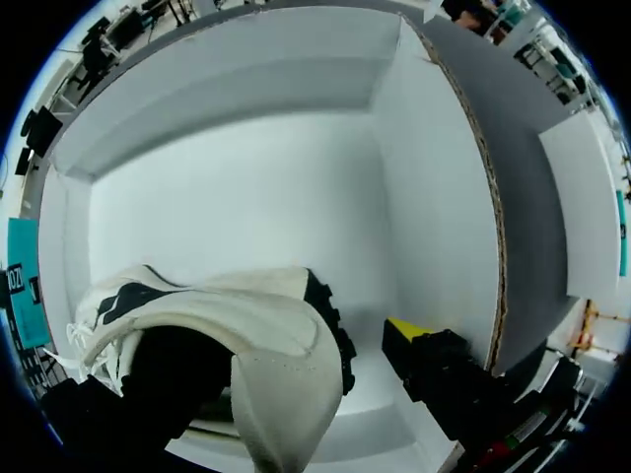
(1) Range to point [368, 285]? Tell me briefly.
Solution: Depth: 14.9 cm.
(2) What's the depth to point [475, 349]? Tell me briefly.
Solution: Roughly 6.2 cm.
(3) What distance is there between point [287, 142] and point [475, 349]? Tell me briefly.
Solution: That's roughly 18.3 cm.
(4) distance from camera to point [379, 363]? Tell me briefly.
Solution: It's roughly 14.7 cm from the lens.
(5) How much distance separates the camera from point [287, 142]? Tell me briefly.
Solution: 15.4 cm, roughly.
